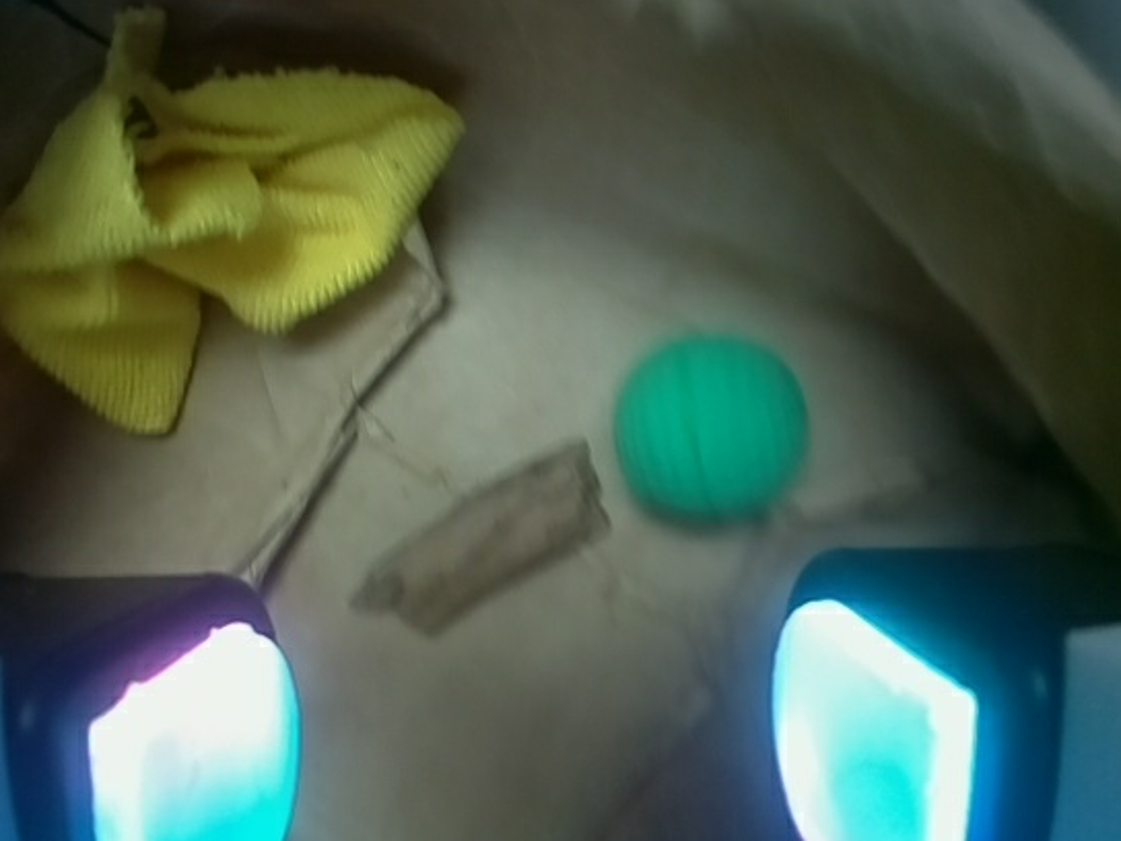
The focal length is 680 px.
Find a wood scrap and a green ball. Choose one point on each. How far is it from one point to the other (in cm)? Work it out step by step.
Wood scrap: pixel (483, 536), depth ≈ 16.3 cm
Green ball: pixel (709, 425), depth ≈ 15.5 cm
Gap in the image plane ≈ 5.9 cm
Depth gap = 16.3 − 15.5 = 0.8 cm
Straight-line distance = √(gap in the image plane² + depth gap²) = √(5.9² + 0.8²) = 6.0 cm
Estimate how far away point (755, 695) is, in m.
0.153
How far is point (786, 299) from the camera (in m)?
0.159
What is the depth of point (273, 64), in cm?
13.8
